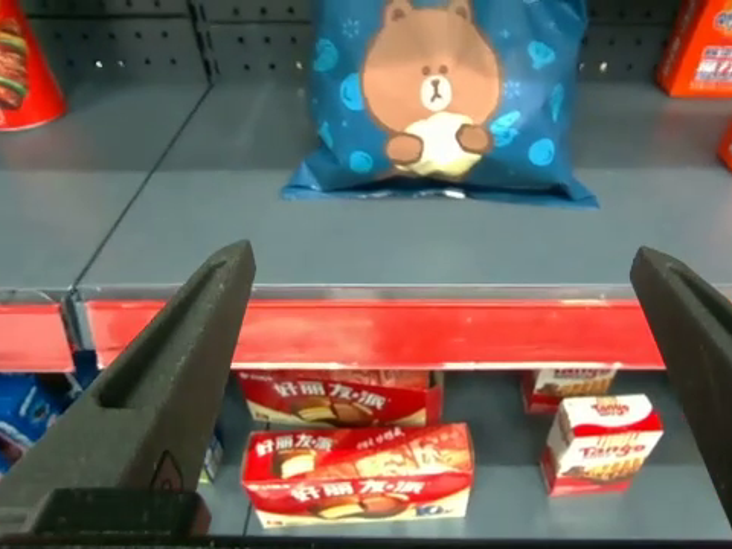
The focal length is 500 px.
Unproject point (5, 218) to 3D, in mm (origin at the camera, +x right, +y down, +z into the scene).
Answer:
(-235, -37, 350)

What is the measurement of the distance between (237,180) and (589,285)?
0.820 ft

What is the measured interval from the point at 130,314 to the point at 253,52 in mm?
309

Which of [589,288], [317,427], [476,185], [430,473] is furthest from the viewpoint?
[317,427]

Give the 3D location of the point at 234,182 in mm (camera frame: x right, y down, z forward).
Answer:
(-93, -66, 368)

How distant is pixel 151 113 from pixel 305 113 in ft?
0.444

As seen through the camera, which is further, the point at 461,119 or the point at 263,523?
the point at 263,523

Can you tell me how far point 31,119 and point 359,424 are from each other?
466 millimetres

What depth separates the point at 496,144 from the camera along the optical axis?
0.314m

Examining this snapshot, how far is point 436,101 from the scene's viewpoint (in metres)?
0.307

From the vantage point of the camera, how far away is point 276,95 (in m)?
0.474

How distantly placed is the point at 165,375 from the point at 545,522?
0.608 meters

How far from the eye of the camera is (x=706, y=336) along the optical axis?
0.087 metres

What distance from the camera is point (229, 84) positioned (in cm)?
49.9

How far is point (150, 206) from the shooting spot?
0.350m

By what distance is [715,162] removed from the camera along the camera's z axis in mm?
357

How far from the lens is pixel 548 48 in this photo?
303 millimetres

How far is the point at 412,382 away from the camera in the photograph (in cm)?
58.2

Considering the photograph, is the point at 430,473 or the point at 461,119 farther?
the point at 430,473

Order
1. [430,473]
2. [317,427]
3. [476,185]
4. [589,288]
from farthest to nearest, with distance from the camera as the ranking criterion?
[317,427]
[430,473]
[476,185]
[589,288]

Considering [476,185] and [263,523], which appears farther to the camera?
[263,523]

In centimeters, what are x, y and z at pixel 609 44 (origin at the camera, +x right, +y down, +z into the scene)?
(23.3, -22.0, 45.8)

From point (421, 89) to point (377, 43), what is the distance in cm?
3.7
